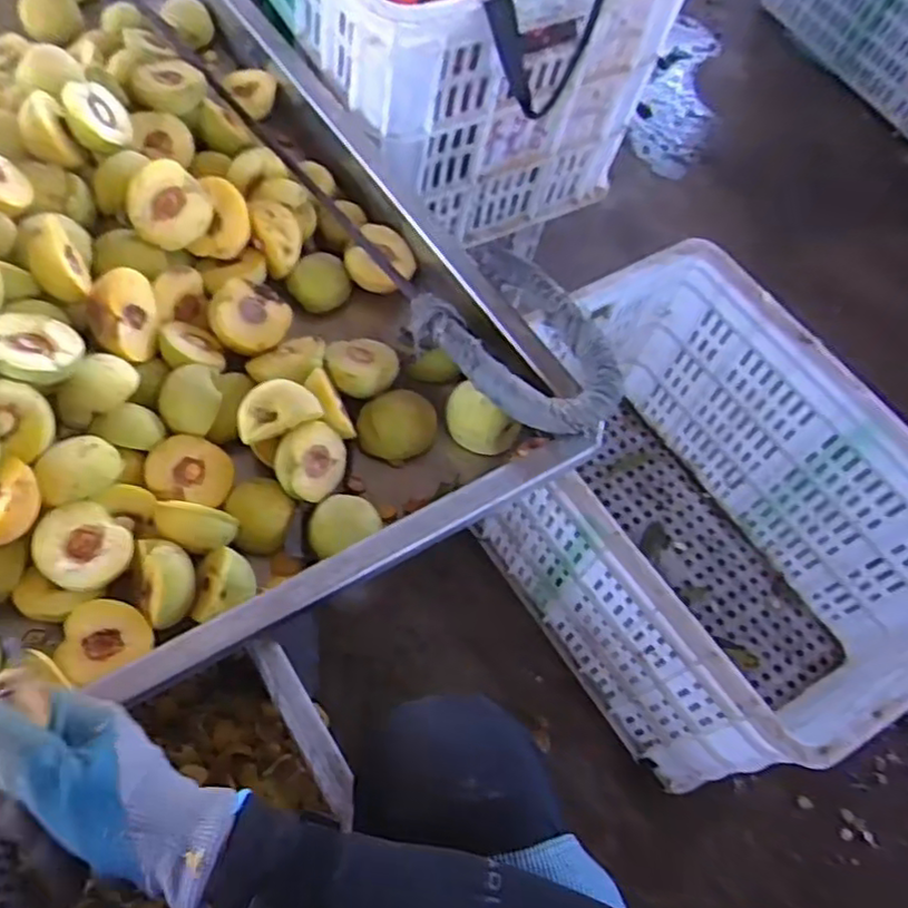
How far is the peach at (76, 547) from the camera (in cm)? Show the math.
Opposite edges: (30, 547), (134, 547)
Actual span ~ 6.9 cm
Span in the image = 134 - 30 = 104 px
Focal length ~ 720 px
Distance = focal length * actual span / span in the image = 720 * 6.9 / 104 = 47.8 cm
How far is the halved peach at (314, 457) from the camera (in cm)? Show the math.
Opposite edges: (313, 421), (313, 504)
Actual span ~ 6.2 cm
Span in the image = 504 - 421 = 83 px
Distance = focal length * actual span / span in the image = 720 * 6.2 / 83 = 53.8 cm
